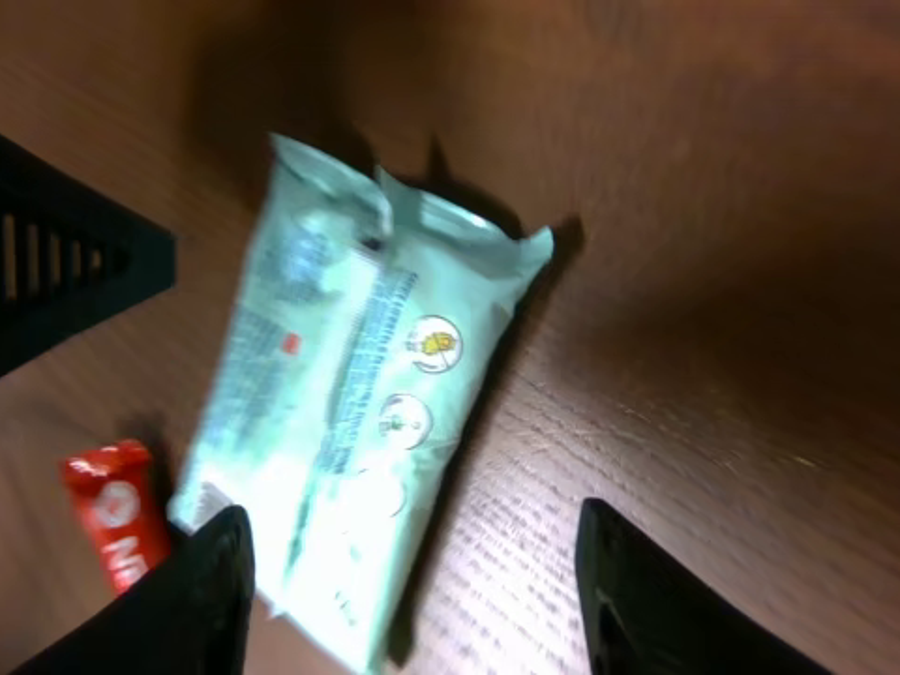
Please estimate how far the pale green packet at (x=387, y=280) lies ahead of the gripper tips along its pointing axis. 6.5 cm or so.
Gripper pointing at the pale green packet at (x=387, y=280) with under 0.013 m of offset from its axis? No.
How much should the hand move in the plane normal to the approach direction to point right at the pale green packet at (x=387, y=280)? The gripper should go 0.5 cm to the left and 2.3 cm up.
